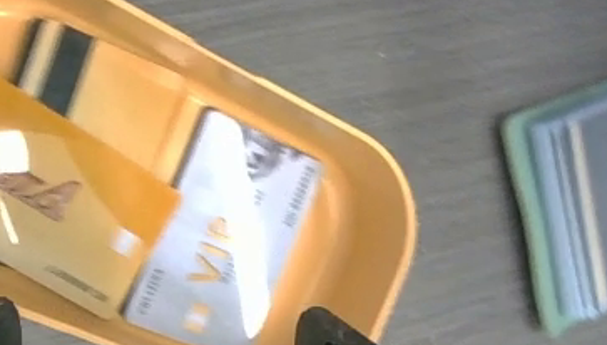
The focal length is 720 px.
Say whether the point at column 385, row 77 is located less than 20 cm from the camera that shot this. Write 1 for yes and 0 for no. 0
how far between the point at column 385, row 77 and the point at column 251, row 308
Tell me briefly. Close to 11.2 cm.
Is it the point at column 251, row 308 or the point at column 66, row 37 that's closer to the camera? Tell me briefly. The point at column 66, row 37 sits closer.
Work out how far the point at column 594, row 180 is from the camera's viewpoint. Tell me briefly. It's 34.6 cm away.
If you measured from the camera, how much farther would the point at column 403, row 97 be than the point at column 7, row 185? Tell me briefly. My estimate is 8.7 cm.
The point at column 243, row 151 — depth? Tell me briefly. 27.7 cm, roughly.
